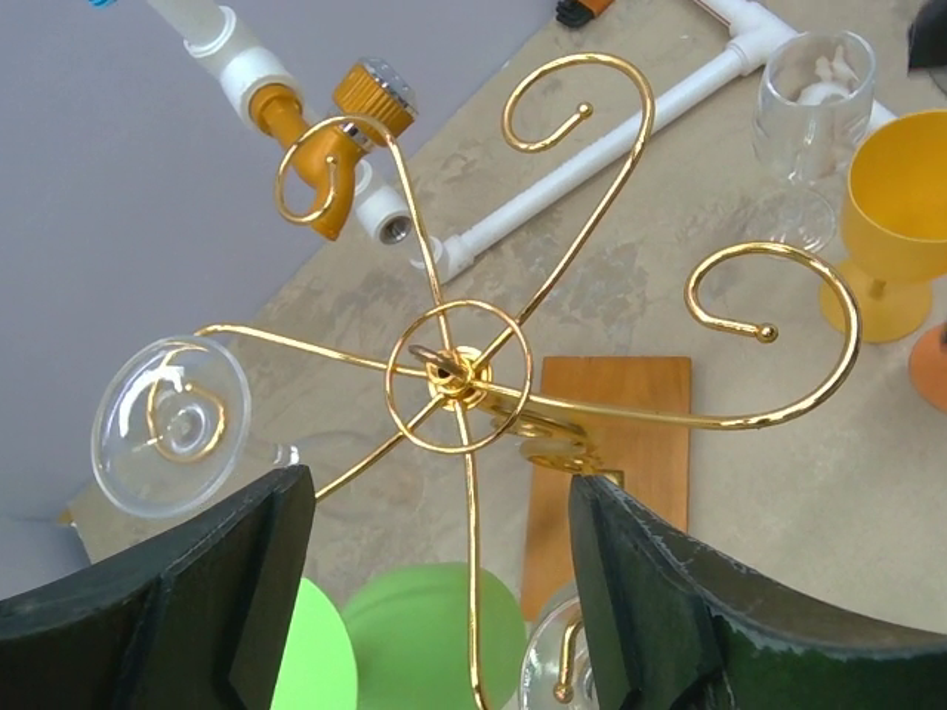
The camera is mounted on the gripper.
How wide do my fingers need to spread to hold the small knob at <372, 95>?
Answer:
Roughly 1.0in.
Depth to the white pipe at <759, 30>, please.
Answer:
Somewhere near 22.0in.
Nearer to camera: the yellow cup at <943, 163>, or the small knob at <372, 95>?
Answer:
Should be the small knob.
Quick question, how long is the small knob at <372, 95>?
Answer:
Around 1.4in long.
